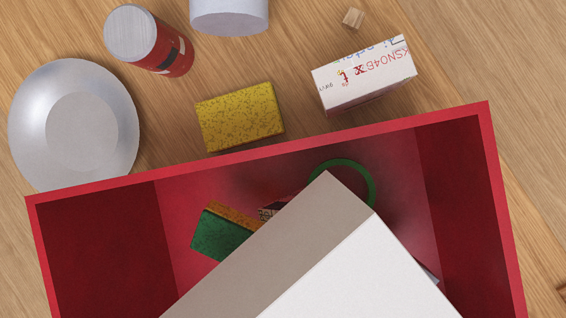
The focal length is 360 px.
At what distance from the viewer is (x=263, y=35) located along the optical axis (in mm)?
508

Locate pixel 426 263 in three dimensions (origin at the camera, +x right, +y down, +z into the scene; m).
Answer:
(0.196, 0.143, 0.494)

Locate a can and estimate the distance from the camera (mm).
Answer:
(147, 41), 404 mm

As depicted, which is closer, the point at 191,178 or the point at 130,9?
the point at 130,9

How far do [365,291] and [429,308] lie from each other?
0.165 ft

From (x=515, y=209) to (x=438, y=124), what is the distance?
0.21m

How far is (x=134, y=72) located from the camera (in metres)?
0.54

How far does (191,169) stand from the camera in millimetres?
303

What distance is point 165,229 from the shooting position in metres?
0.54

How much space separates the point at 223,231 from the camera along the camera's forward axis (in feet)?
1.25

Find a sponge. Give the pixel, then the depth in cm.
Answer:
(240, 117), 49.1 cm

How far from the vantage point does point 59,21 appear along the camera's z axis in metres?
0.55

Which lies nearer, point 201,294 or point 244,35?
point 201,294

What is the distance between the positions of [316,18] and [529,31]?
3.181 feet

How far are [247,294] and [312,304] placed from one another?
0.04 meters

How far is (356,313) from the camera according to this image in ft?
0.73

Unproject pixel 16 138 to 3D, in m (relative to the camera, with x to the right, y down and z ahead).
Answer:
(-0.406, -0.031, 0.547)

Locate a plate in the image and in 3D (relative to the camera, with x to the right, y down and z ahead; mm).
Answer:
(72, 125), at (-323, -51, 551)

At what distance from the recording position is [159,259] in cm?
51.3

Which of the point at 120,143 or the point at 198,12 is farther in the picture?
the point at 120,143

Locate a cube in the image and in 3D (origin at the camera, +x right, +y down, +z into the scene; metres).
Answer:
(353, 19), at (0.092, -0.181, 0.468)
